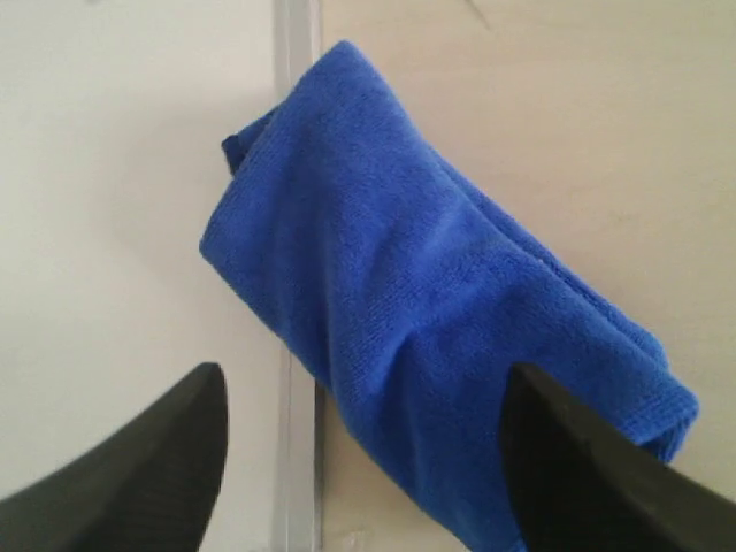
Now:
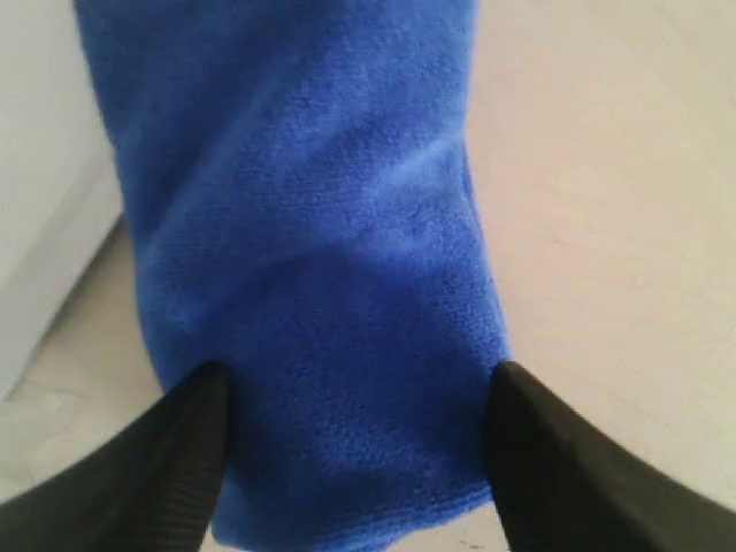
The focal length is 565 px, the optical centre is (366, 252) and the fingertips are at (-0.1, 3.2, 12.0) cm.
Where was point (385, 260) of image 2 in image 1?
[464, 306]
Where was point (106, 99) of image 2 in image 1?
[262, 312]
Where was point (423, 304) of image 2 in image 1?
[508, 320]
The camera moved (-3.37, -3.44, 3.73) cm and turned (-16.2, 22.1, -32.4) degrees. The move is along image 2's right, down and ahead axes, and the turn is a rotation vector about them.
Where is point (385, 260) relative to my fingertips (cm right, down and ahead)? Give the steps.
Same point in image 1: (464, 306)
Lens distortion: small
With the camera's turn undone = (464, 306) rotated by (16.2, -22.1, 32.4) degrees = (254, 134)
Disparity in x = 254 - 385 = -131 px
Pixels from centre = 254 - 366 = -112 px
Depth = (focal length × move right - pixels from centre × move ahead) / disparity = (565 × (-3.37) - (-112) × 3.73) / (-131) = (-1904.05 - (-417.76)) / (-131) = -1486.29 / (-131) = 11.3 cm
Right of the camera = (x - centre x) × depth / focal length = (385 - 366) × 11.3 / 565 = 0.4 cm
Down from the camera = (y - centre y) × depth / focal length = (260 - 252) × 11.3 / 565 = 0.2 cm
Offset = (right, down, depth) - fingertips = (0.4, 0.2, 11.3) - (-0.1, 3.2, 12.0) = (0.5, -3.0, -0.7) cm
Between the fingers? no
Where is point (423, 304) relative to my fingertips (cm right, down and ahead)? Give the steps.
Same point in image 1: (508, 320)
Lens distortion: small
With the camera's turn undone = (508, 320) rotated by (16.2, -22.1, 32.4) degrees = (284, 170)
Disparity in x = 284 - 423 = -139 px
Pixels from centre = 284 - 366 = -82 px
Depth = (focal length × move right - pixels from centre × move ahead) / disparity = (565 × (-3.37) - (-82) × 3.73) / (-139) = (-1904.05 - (-305.86)) / (-139) = -1598.19 / (-139) = 11.5 cm
Right of the camera = (x - centre x) × depth / focal length = (423 - 366) × 11.5 / 565 = 1.2 cm
Down from the camera = (y - centre y) × depth / focal length = (304 - 252) × 11.5 / 565 = 1.1 cm
Offset = (right, down, depth) - fingertips = (1.2, 1.1, 11.5) - (-0.1, 3.2, 12.0) = (1.3, -2.1, -0.5) cm
Between the fingers? no
